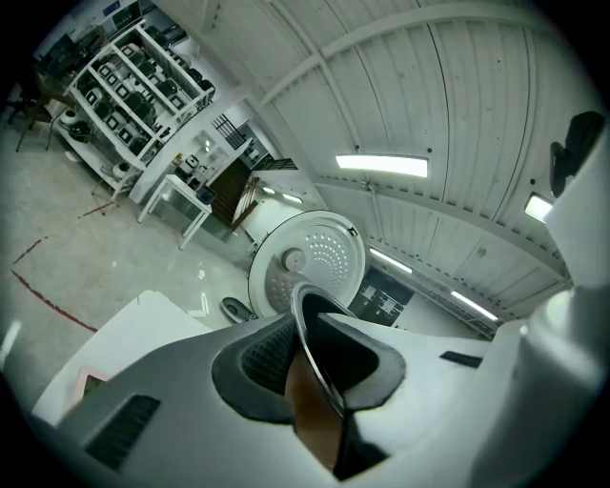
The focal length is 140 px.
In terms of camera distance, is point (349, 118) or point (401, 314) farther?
point (401, 314)

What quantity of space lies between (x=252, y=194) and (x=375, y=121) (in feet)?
13.917

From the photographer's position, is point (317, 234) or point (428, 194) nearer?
point (317, 234)

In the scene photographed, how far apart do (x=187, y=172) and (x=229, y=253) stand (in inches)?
189.67

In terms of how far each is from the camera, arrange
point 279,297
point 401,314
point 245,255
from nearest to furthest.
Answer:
point 279,297 → point 245,255 → point 401,314

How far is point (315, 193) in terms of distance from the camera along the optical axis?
3.647 m

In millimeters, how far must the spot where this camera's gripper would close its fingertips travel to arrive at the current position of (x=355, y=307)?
5213

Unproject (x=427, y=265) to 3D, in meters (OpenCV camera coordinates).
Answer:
(2.901, 0.520, 2.831)

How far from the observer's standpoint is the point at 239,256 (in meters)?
3.085

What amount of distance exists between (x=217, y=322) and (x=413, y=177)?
2968 millimetres

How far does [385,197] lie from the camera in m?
2.081

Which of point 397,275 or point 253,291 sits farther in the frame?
point 397,275

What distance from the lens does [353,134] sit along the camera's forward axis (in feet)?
5.498

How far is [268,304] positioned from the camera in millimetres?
245

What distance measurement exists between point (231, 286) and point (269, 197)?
11.731 ft

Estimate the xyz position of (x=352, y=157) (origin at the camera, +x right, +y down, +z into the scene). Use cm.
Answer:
(57.8, -108.6, 161.1)

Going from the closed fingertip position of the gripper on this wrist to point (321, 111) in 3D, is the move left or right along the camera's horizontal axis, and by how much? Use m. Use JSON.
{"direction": "right", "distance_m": 0.221}

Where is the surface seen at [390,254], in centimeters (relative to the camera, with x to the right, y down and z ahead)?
(220.4, 29.4, 346.1)

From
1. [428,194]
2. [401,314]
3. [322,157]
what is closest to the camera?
[428,194]

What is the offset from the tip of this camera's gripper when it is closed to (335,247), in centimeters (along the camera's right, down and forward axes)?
(5.3, -4.6, 18.9)

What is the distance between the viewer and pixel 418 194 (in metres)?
1.733

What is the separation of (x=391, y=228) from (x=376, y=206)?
75.2cm

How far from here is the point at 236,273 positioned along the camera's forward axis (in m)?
2.698

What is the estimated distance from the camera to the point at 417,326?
3325 mm

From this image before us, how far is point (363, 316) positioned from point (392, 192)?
3985 millimetres

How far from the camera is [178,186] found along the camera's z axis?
1.449 meters

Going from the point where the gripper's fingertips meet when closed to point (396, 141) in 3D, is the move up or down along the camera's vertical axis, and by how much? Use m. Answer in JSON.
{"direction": "up", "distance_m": 1.296}
